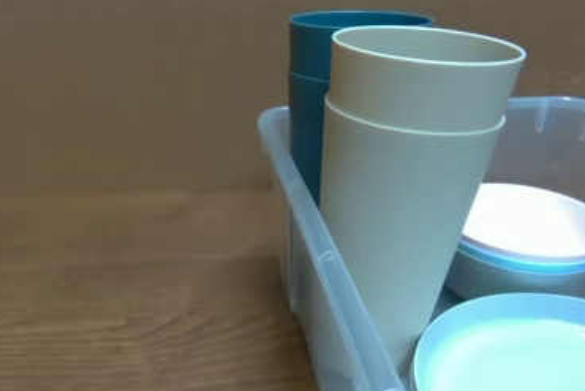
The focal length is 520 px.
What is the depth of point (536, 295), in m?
0.346
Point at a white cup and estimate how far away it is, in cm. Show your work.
Location: (422, 78)
Endpoints: (332, 68), (513, 88)
Size in pixels = √((513 - 332)² + (88 - 68)²) = 182 px
True size ≈ 8.1 cm
Depth = focal length · true size / size in pixels = 520 · 8.1 / 182 = 23.1 cm
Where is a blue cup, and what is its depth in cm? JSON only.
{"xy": [313, 26], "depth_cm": 30.6}
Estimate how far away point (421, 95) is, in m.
0.221
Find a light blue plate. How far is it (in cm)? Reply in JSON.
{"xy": [560, 363], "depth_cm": 32.2}
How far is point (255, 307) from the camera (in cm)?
41.0
